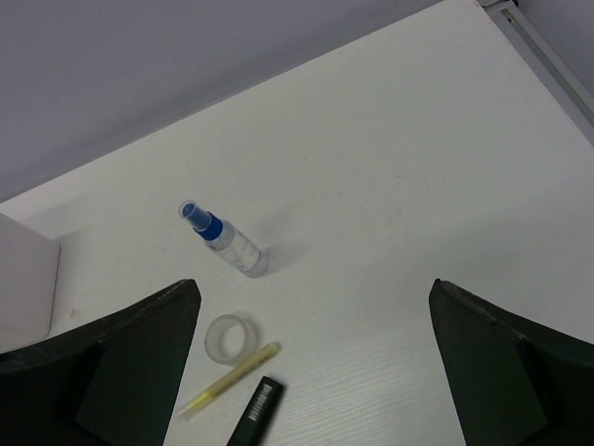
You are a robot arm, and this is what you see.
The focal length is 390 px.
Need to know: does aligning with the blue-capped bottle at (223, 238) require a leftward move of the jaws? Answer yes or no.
yes
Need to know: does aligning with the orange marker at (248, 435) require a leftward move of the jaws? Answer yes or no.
yes
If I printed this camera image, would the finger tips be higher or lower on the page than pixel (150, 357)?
higher
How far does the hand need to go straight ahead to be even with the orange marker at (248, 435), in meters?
0.008 meters
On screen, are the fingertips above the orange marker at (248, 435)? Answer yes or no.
yes
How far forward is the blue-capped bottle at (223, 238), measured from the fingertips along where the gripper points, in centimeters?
14.8 centimeters
